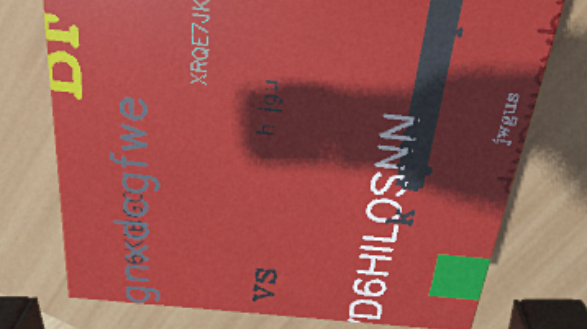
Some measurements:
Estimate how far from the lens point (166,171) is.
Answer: 0.165 meters
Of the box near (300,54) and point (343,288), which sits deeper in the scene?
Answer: point (343,288)
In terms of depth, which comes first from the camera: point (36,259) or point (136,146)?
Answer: point (136,146)
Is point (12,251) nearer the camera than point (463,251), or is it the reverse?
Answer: point (463,251)
